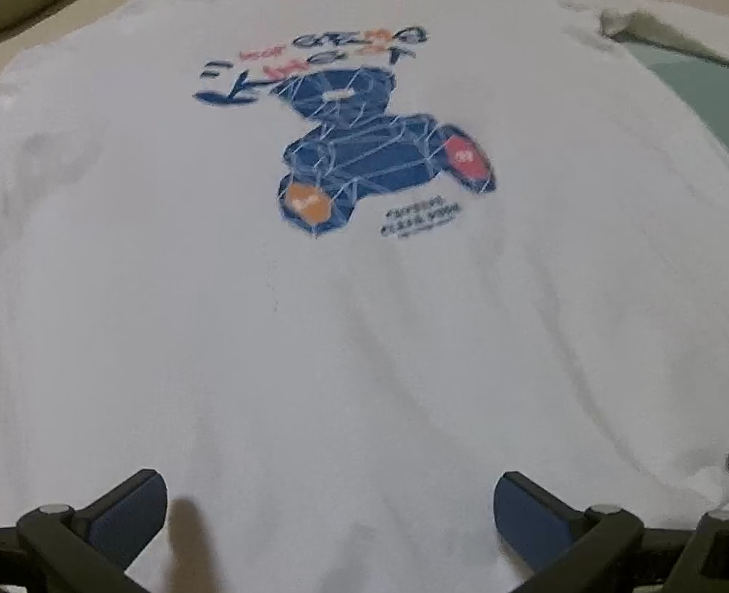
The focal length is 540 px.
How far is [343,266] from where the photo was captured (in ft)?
0.693

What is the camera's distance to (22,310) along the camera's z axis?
196 millimetres

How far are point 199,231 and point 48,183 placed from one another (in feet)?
0.324

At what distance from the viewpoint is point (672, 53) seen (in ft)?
1.133

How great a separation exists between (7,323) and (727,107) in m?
0.454

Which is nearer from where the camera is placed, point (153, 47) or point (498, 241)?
point (498, 241)

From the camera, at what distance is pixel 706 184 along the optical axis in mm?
253

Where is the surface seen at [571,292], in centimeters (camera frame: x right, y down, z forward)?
(8.4, -0.3, 20.7)

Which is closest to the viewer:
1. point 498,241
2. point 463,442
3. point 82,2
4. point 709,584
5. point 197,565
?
point 709,584

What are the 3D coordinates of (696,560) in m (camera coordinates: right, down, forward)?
(0.055, 0.041, 0.068)

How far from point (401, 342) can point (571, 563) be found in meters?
0.122

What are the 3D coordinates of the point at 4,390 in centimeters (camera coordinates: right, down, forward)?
(-14.0, 3.4, 17.5)

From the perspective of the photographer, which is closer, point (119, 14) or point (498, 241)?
point (498, 241)

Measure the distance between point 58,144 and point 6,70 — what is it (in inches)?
5.70

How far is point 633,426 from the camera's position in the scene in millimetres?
174

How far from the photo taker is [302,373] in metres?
0.183

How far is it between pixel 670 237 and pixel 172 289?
0.225 m

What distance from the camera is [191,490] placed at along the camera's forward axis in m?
0.158

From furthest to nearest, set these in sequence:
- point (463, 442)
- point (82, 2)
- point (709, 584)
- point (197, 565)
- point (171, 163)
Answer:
1. point (82, 2)
2. point (171, 163)
3. point (463, 442)
4. point (197, 565)
5. point (709, 584)

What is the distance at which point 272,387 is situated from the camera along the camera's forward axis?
7.09 inches

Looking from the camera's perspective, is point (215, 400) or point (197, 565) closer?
point (197, 565)

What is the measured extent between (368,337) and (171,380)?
0.072 meters

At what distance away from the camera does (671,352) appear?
0.193 meters
